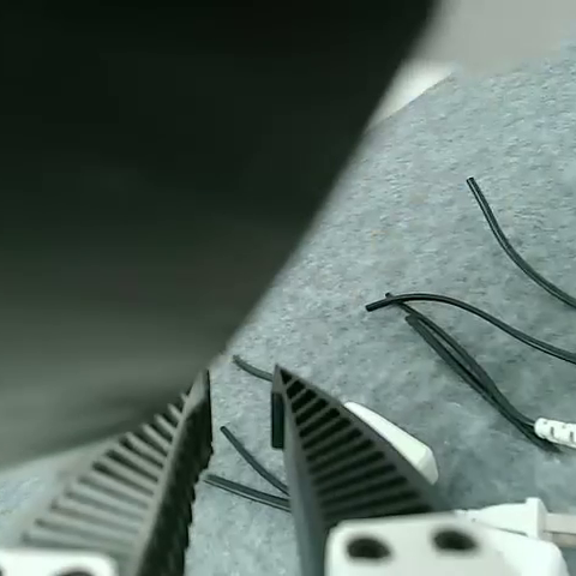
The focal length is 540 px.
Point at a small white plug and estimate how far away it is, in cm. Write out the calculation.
Pixel: (527, 519)
Endpoints: (527, 535), (537, 498)
Size in the image = sqrt((537 - 527)^2 + (535 - 498)^2) = 38 px
True size: about 1.4 cm
Depth = focal length * true size / size in the image = 540 * 1.4 / 38 = 19.9 cm
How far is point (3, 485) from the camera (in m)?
0.346
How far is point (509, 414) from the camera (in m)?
0.239
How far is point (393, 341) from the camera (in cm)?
30.8
